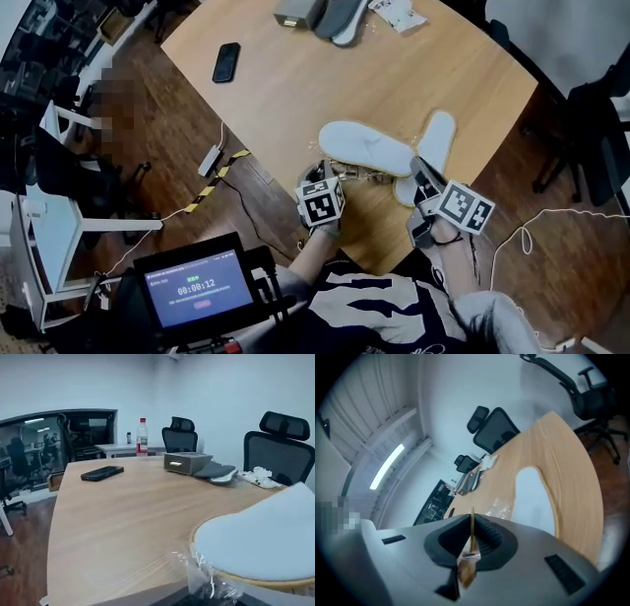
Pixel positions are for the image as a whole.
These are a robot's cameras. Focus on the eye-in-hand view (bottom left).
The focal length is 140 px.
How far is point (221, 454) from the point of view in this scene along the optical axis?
1714 millimetres

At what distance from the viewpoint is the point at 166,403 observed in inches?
103.20

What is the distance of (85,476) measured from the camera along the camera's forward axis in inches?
17.58

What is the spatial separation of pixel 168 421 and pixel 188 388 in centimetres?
67.3

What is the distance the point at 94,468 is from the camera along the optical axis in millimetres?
612

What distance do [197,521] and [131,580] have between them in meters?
0.14

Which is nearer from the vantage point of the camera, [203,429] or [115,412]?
[203,429]

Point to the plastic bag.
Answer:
[204,578]

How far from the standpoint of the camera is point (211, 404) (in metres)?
1.78

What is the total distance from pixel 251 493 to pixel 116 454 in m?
1.76

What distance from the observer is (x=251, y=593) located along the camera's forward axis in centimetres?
5.3

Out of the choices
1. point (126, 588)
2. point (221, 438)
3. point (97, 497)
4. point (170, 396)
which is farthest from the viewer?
point (170, 396)

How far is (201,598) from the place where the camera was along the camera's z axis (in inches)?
2.71

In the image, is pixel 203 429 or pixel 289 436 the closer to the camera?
pixel 289 436

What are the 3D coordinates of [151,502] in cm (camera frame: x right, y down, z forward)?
(-1.3, 4.5, 29.3)

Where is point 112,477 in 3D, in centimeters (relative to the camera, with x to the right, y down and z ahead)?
(-14.9, -1.1, 47.8)

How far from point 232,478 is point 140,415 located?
107.83 inches

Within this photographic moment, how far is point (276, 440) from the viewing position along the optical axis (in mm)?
740
